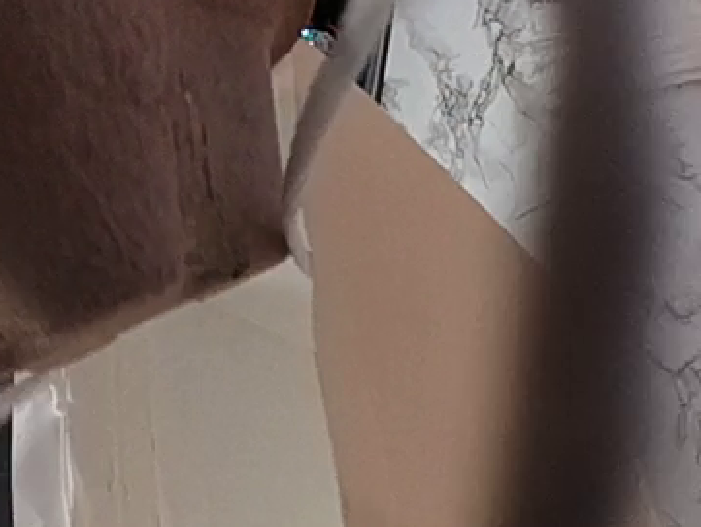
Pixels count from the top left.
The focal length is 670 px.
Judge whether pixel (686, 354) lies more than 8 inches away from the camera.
yep
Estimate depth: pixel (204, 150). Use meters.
about 0.080 meters
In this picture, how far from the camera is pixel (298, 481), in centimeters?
about 38.9 centimeters
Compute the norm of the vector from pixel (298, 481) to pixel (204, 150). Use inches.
about 13.4 inches
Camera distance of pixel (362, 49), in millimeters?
about 575 millimeters
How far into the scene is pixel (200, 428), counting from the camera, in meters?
about 0.423 meters
